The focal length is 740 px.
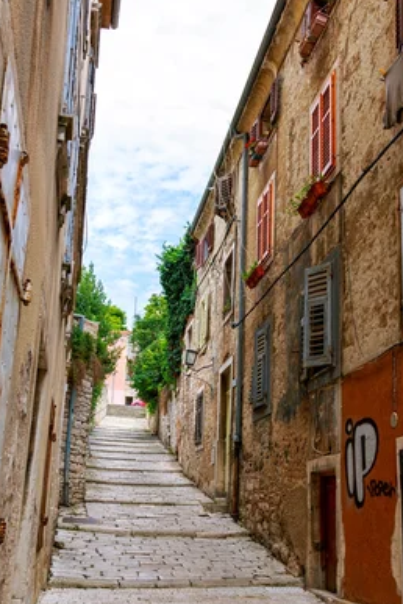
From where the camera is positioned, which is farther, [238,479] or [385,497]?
[238,479]

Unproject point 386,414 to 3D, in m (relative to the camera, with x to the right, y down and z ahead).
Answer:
(1.85, 1.12, 7.29)

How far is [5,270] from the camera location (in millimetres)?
2721

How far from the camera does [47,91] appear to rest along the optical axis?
4.35 metres

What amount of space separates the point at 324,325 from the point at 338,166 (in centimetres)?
211

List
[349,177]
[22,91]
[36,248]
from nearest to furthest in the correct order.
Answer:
[22,91], [36,248], [349,177]

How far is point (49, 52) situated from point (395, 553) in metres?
5.29

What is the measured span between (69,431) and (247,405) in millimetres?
3273

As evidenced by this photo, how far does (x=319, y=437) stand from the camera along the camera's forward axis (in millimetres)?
9350

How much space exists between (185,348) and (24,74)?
20.2 metres

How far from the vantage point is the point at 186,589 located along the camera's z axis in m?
9.14

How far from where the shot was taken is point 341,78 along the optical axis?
9.79 m

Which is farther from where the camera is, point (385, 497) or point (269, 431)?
point (269, 431)

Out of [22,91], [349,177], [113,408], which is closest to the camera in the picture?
[22,91]

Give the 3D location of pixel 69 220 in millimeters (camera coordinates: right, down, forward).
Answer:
(-1608, -992, 9045)

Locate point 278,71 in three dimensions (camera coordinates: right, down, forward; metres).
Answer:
(1.44, -4.29, 13.59)

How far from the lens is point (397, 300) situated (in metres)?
7.30

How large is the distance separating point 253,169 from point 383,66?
7.11 metres

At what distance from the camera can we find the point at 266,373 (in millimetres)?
12245

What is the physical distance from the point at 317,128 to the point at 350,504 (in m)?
5.39

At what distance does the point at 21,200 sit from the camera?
3.04 metres

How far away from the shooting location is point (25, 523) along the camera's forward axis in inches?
213

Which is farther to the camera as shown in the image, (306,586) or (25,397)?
(306,586)
